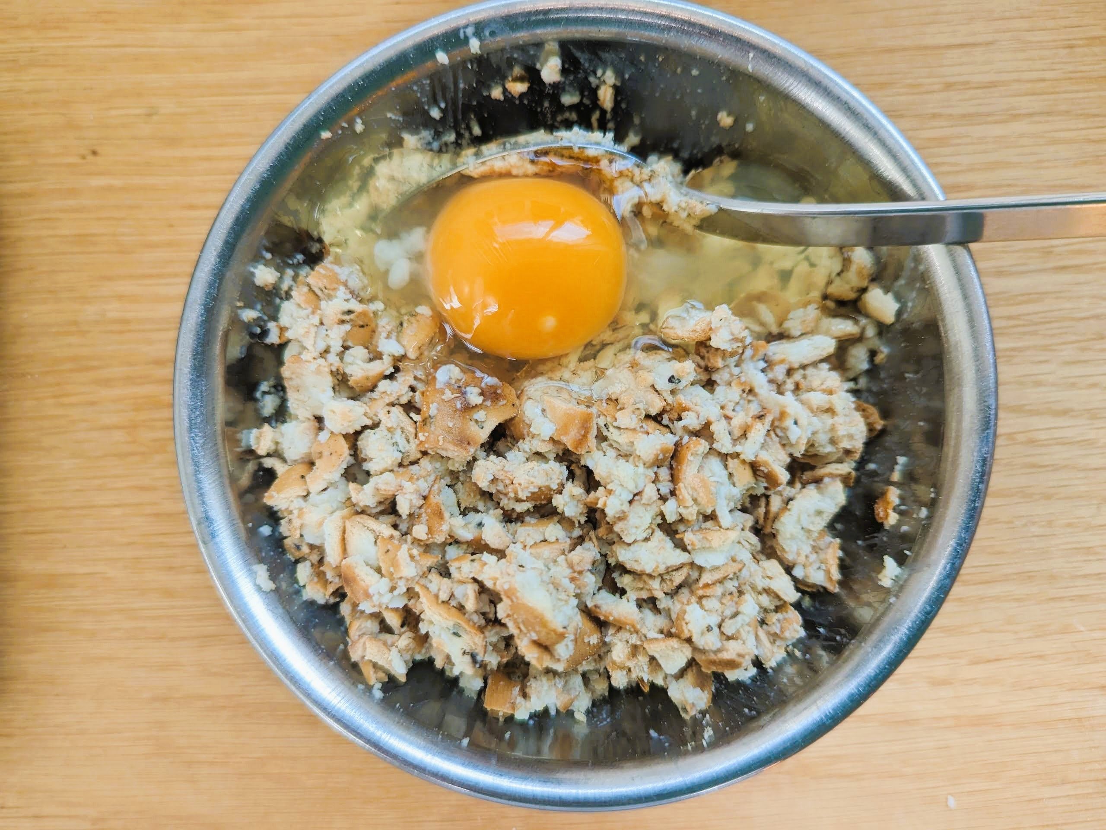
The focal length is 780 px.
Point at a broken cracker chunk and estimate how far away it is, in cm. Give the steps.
Location: (462, 411)
Edge pixels: (418, 446), (500, 381)
Apparent size = sqrt((500 - 418)**2 + (446 - 381)**2) = 105 px
Real size ~ 2.1 cm
Depth = focal length * real size / apparent size = 780 * 2.1 / 105 = 15.6 cm
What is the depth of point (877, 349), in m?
0.160
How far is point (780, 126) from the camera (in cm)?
15.4
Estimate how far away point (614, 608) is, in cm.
15.0
